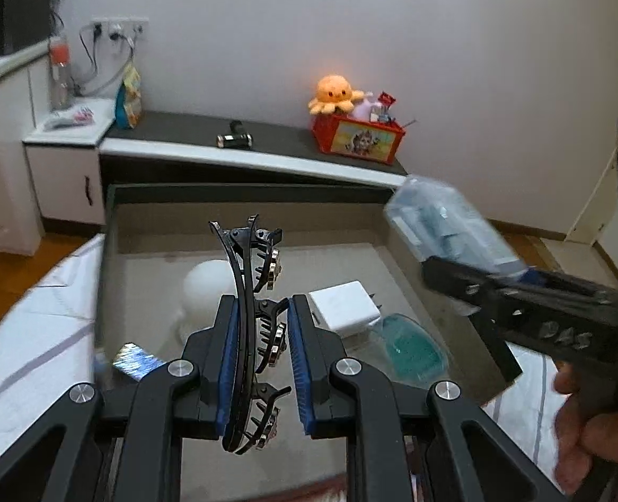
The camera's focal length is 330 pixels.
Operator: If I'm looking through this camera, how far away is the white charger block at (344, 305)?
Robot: 25.1cm
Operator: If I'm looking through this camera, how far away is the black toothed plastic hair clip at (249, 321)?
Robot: 11.2cm
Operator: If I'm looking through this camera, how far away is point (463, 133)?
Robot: 151.3cm
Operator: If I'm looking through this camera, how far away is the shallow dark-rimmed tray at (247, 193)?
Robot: 27.8cm
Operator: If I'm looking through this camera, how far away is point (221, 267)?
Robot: 18.6cm
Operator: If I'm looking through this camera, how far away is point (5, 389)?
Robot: 13.1cm
